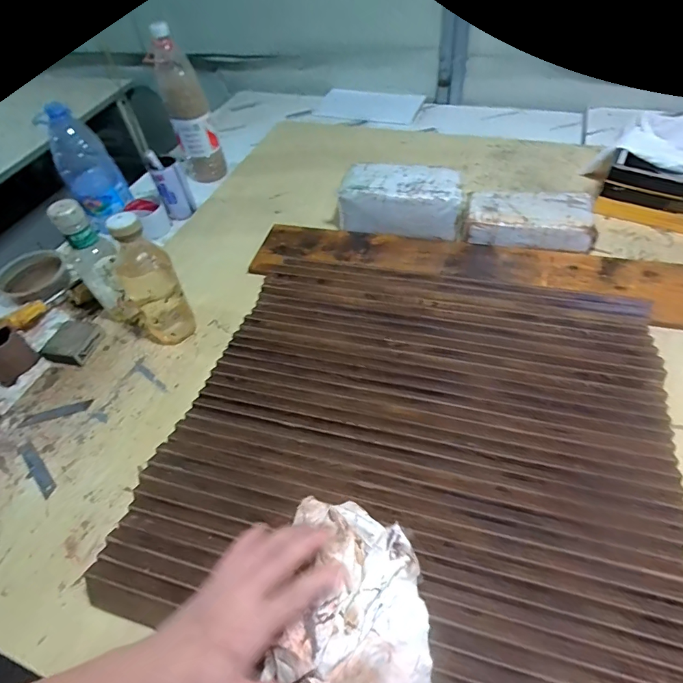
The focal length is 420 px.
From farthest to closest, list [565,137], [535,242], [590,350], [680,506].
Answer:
[565,137] → [535,242] → [590,350] → [680,506]

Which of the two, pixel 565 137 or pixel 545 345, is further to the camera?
pixel 565 137

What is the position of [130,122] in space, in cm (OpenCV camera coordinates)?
(-69.7, -72.4, 139.7)

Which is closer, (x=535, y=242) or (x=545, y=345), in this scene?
(x=545, y=345)

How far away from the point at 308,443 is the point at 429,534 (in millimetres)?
167

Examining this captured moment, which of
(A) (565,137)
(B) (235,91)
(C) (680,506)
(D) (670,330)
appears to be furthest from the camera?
(B) (235,91)

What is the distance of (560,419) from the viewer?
49.5 cm

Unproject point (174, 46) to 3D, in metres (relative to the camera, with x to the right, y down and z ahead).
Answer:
(-0.322, -0.570, 0.819)

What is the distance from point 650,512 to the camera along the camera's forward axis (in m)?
0.42

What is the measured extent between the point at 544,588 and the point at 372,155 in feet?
3.03

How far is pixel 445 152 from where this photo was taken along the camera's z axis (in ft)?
3.24

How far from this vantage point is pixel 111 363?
0.66m

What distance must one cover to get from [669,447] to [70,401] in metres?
0.78

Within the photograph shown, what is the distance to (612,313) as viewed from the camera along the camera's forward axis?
0.59 m

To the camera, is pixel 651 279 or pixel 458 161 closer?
pixel 651 279

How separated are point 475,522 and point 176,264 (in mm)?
679

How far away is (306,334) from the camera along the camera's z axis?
615mm

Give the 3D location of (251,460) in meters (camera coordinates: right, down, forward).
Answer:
(-0.104, 0.137, 0.490)

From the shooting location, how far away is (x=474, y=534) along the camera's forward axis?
1.396ft

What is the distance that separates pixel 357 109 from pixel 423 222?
28.20 inches

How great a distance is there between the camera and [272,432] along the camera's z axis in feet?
1.69

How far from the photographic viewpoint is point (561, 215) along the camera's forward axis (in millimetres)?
712

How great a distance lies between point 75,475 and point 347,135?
35.85 inches
